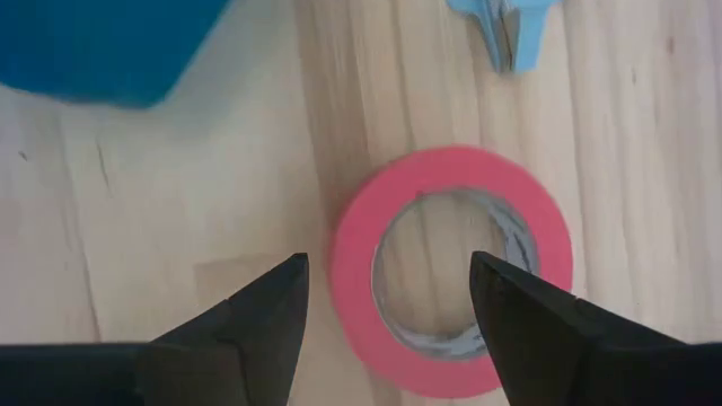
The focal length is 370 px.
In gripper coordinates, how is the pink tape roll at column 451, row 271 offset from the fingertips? 1.5in to the right / 1.8in down / 2.9in forward.
